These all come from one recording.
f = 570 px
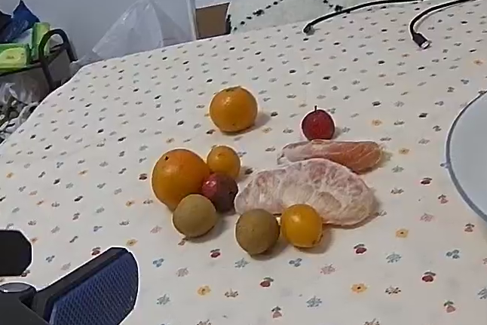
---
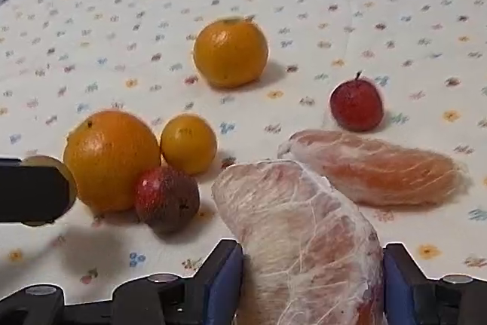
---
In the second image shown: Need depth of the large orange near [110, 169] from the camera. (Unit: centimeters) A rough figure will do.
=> About 21 centimeters from the camera.
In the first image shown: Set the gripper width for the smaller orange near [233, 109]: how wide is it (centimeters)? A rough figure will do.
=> Looks like 4 centimeters.
